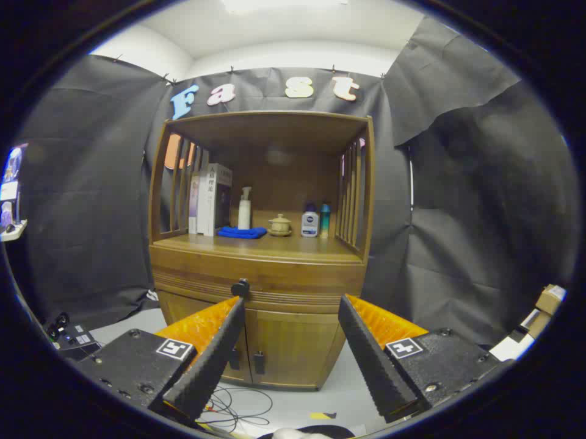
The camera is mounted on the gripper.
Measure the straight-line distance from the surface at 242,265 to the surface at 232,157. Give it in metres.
0.577
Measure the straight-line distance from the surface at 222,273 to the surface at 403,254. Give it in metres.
0.958
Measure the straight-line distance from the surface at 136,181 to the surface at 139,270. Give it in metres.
0.740
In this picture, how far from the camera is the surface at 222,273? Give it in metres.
0.433
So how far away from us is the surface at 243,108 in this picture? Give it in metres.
1.055
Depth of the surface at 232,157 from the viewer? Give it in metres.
0.791
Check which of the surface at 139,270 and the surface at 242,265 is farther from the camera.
surface at 139,270
